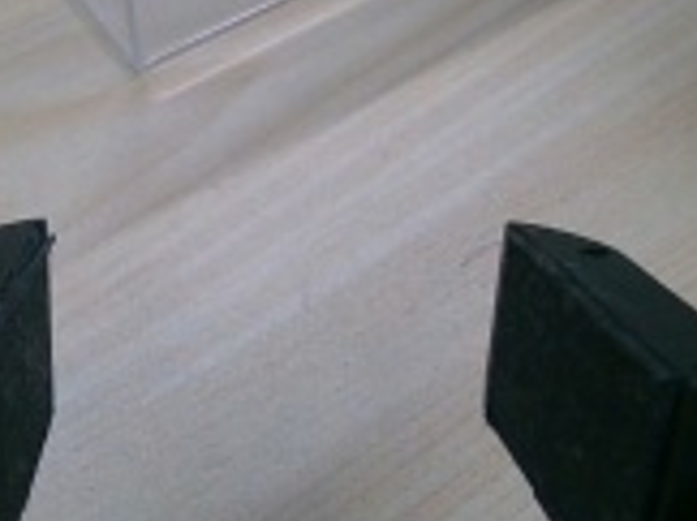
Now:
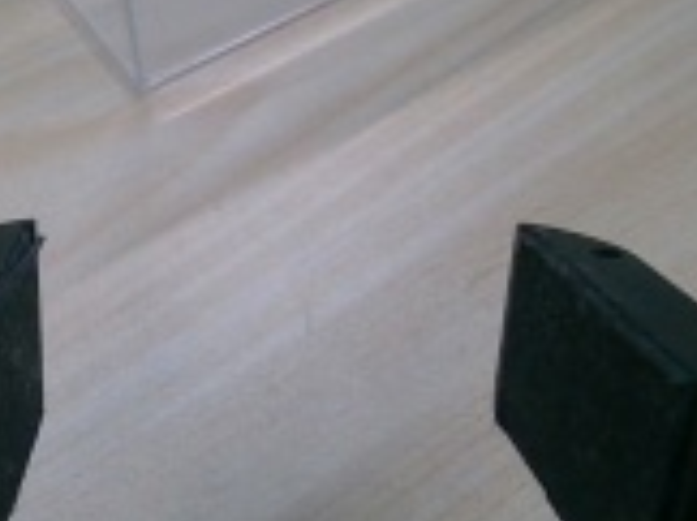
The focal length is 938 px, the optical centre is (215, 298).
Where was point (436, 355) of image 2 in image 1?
[431, 332]
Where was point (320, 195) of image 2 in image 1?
[316, 174]
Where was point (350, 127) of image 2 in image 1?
[346, 106]
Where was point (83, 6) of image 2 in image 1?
out of view
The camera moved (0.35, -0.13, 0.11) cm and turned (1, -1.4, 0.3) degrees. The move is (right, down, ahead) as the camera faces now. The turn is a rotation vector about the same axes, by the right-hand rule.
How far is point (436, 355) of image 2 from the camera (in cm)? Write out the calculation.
Match in image 1: (431, 332)
Lens distortion: small
Without the rotation = (431, 332) rotated by (-1, 1.4, -0.3) degrees = (456, 347)
Shift in x = 456 - 436 = 20 px
Pixels from centre = 456 - 215 = 241 px
Depth = (focal length × move right - pixels from centre × move ahead) / shift = (938 × 0.35 - 241 × 0.11) / 20 = (328.3 - 26.51) / 20 = 301.79 / 20 = 15.1 cm
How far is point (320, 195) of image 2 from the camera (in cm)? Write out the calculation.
Match in image 1: (316, 174)
Lens distortion: small
Without the rotation = (316, 174) rotated by (-1, 1.4, -0.3) degrees = (338, 190)
Shift in x = 338 - 320 = 18 px
Pixels from centre = 338 - 215 = 123 px
Depth = (focal length × move right - pixels from centre × move ahead) / shift = (938 × 0.35 - 123 × 0.11) / 18 = (328.3 - 13.53) / 18 = 314.77 / 18 = 17.5 cm
